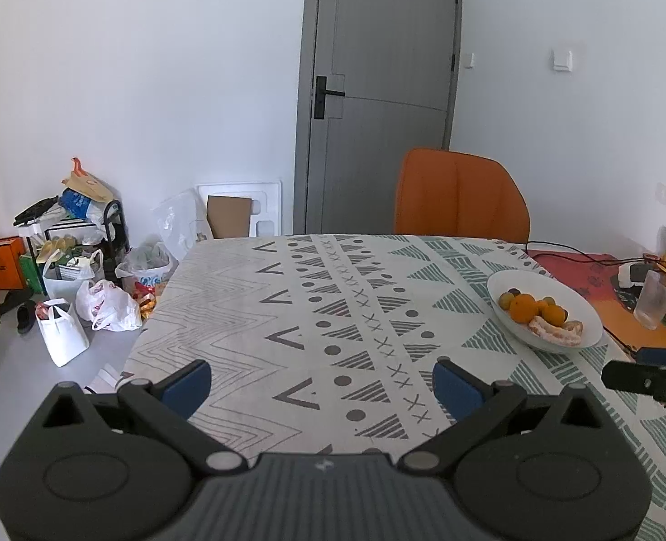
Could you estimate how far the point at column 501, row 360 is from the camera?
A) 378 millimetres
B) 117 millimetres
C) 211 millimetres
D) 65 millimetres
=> A
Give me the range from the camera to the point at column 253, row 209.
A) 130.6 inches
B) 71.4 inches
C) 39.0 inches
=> B
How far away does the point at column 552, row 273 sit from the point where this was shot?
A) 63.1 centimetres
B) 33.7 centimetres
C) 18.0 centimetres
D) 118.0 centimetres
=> A
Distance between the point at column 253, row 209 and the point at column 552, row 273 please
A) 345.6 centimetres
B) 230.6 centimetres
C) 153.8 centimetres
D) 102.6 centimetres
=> C
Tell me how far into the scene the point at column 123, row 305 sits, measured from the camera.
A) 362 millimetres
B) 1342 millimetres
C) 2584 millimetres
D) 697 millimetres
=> B
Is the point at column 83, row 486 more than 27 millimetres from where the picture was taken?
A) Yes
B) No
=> A
